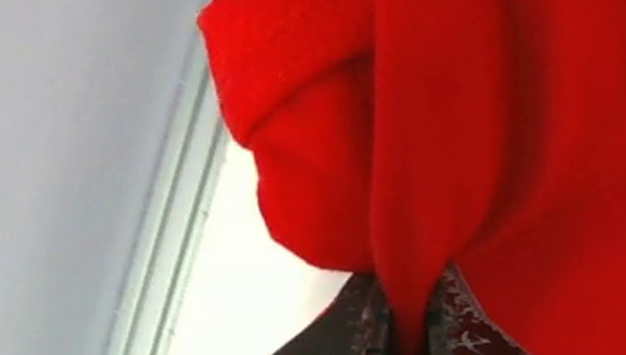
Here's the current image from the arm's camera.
From the viewpoint of this photo, point (x=389, y=6) is 12.0cm away.
Of point (x=367, y=38) and point (x=59, y=142), the one in front from the camera's view is point (x=367, y=38).
The distance from the camera to point (x=99, y=101) is 31.5cm.
